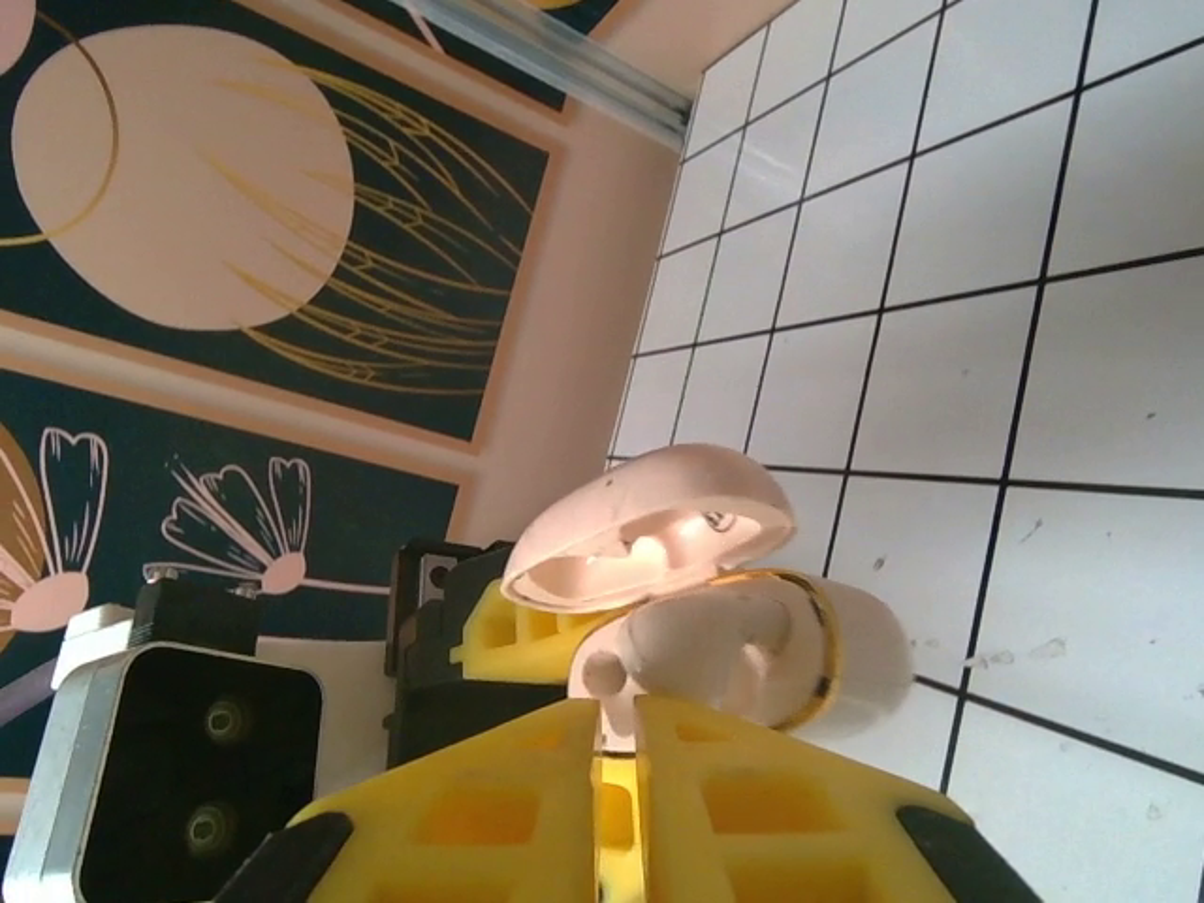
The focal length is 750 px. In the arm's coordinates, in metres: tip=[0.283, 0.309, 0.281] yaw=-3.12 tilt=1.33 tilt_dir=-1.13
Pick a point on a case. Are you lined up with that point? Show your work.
Case: pixel (856, 661)
Spot straight below the gripper: right of the image
Error right in the image ~ 0.012 m (measured in the arm's xy plane; from this camera angle, the point appears left of the landing spot)
Error up in the image ~ 0.011 m
Image right, in the arm's axes = (cos(yaw), sin(yaw)) = (cos(-3.12), sin(-3.12)) = (-1.000, -0.022)
Image up, in the arm's axes = (-sin(yaw), cos(yaw)) = (0.022, -1.000)
Move = error right * image right + error up * image up = 0.012 * (-1.000, -0.022) + 0.011 * (0.022, -1.000) = (-0.012, -0.011) m
New position = tip + move = (0.283, 0.309) + (-0.012, -0.011) = (0.271, 0.298) m
Length of the move = sqrt((-0.012)**2 + (-0.011)**2) = 0.016 m
Lined up (within 0.02 m)? 0.016 < 0.02, so yes
